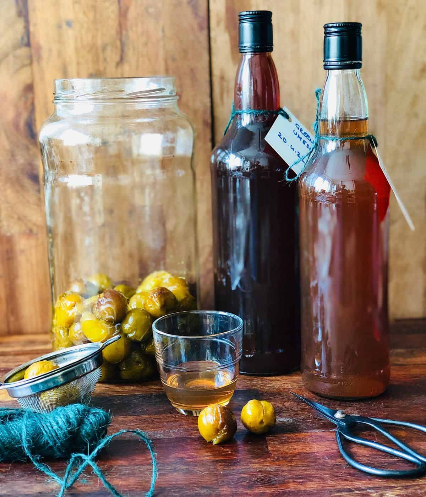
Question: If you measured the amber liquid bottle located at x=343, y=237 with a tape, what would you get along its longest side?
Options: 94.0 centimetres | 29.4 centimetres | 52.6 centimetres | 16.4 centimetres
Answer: 29.4 centimetres

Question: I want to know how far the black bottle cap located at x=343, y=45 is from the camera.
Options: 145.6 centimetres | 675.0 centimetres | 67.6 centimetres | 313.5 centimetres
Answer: 67.6 centimetres

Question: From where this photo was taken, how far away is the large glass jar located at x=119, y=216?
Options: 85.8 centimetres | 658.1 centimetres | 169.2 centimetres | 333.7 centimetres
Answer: 85.8 centimetres

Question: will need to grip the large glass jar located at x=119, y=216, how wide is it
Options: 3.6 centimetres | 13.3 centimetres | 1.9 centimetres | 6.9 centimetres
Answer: 13.3 centimetres

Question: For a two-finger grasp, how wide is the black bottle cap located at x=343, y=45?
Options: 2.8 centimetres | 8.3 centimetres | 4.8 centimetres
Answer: 2.8 centimetres

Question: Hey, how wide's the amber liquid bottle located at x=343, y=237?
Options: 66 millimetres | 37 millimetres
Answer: 66 millimetres

